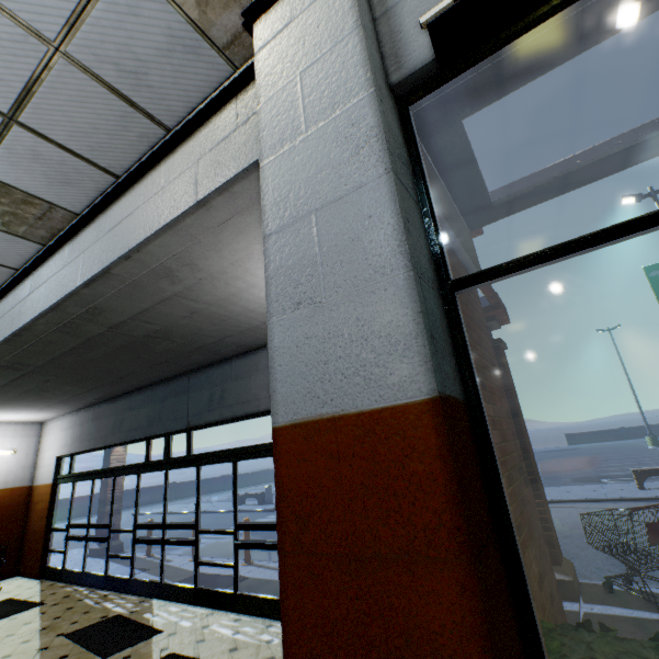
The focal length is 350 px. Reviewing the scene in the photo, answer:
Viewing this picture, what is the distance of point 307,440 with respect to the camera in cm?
132

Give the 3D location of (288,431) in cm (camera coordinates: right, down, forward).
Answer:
(-16, 40, 138)

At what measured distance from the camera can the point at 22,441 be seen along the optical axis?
10.4 meters

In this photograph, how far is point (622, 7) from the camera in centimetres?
156

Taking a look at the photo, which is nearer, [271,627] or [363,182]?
[363,182]

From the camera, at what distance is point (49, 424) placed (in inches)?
416

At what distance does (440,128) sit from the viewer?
2.09 meters

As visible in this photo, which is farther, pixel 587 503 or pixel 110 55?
pixel 587 503

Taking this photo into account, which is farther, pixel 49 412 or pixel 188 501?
pixel 188 501

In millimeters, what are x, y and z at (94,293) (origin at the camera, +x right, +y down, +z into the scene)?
(-2513, -389, 3823)

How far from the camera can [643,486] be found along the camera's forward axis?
10.9 m

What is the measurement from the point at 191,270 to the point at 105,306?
1363 mm

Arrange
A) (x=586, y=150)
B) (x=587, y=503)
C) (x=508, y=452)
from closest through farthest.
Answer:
(x=586, y=150)
(x=508, y=452)
(x=587, y=503)

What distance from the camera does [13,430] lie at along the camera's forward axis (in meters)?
10.3

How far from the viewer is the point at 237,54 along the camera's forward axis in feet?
8.72

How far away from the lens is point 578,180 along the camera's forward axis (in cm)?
264

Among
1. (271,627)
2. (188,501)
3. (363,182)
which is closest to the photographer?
(363,182)

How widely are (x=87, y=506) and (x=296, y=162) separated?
1334 inches

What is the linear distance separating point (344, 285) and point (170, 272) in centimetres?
278

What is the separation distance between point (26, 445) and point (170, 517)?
11647 mm

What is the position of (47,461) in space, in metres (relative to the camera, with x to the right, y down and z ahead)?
(-7.94, 3.71, 10.09)

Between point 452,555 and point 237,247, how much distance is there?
2956 mm

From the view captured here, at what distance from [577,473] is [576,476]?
1.43m
